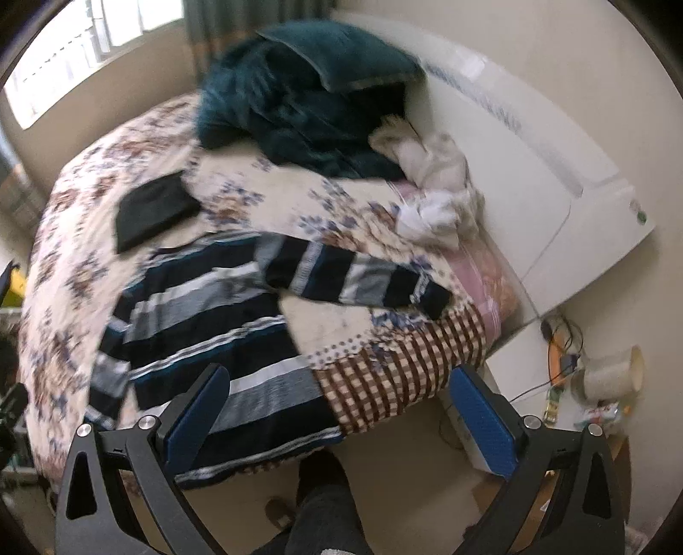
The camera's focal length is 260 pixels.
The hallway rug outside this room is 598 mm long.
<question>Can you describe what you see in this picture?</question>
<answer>A striped long-sleeved top lies on a bed with floral bedding, with a dark folded cloth, a heap of dark teal bedding and a white headboard nearby, and blue-padded gripper fingers in the foreground.</answer>
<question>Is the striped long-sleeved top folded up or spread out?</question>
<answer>Spread out</answer>
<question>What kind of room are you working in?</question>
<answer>A bedroom</answer>
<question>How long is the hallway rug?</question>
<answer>598 mm</answer>
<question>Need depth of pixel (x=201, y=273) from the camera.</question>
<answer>In camera coordinates, pixel (x=201, y=273) has a depth of 54.6 centimetres.</answer>
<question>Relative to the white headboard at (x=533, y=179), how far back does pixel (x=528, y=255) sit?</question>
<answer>Relative to the white headboard at (x=533, y=179), pixel (x=528, y=255) is further back by 9.3 centimetres.</answer>
